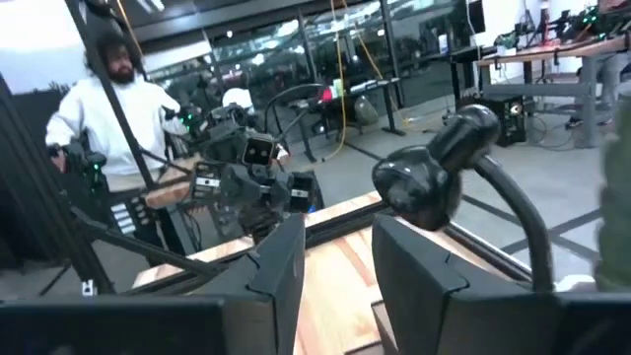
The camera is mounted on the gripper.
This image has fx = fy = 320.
closest to cam between the spot at 381,61 and the spot at 503,111?
That would be the spot at 503,111.
How far from the camera would you say the spot at 509,70 is? Give it in m.
Maybe 3.3m.
What depth would a depth sensor at the camera report for the spot at 407,78? Give it in m.
Roughly 4.3m from the viewpoint.
